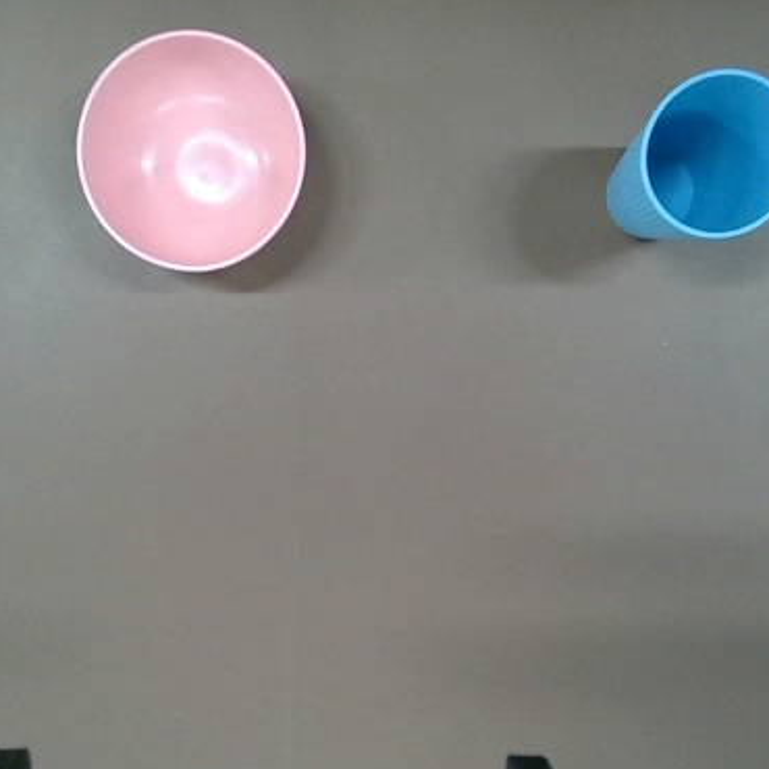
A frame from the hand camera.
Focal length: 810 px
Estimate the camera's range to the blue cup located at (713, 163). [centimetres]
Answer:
about 47.9cm
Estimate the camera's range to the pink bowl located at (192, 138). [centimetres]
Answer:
about 51.2cm
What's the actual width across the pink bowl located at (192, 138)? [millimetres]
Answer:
about 136mm
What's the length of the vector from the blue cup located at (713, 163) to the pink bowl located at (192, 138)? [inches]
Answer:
about 12.7in
